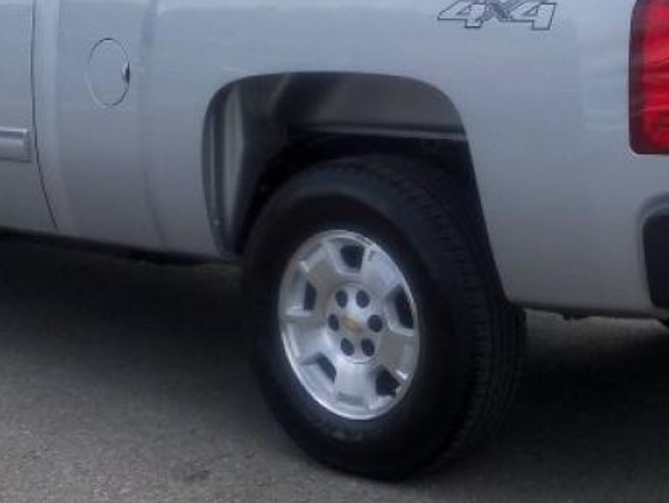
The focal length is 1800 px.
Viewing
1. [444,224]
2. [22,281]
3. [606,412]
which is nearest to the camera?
[444,224]

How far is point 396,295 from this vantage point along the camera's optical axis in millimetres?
4970

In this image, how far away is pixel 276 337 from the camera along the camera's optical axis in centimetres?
530

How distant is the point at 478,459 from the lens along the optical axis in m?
5.34

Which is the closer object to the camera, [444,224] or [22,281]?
[444,224]

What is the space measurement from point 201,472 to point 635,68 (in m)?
1.81

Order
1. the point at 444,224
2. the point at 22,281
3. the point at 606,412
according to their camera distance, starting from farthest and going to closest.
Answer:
the point at 22,281
the point at 606,412
the point at 444,224

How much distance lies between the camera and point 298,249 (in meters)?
5.20

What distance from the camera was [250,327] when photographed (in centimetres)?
537

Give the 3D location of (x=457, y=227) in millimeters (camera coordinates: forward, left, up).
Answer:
(4860, -331, 65)

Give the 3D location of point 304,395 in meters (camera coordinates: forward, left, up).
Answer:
(5.25, 0.09, -0.42)

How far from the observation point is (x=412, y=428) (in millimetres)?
4937

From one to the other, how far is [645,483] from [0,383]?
2.28m

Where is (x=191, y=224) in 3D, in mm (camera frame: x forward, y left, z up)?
(5546, 439, 83)

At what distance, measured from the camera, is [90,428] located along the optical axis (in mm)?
5701

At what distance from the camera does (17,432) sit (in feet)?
18.5

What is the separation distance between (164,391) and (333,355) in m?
1.08

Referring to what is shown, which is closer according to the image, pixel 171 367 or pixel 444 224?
pixel 444 224

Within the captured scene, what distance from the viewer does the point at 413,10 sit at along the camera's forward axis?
4727mm

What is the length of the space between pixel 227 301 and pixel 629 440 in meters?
2.31

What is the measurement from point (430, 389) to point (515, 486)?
0.47 meters

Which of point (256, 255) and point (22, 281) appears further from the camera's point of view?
point (22, 281)

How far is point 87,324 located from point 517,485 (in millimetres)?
2434
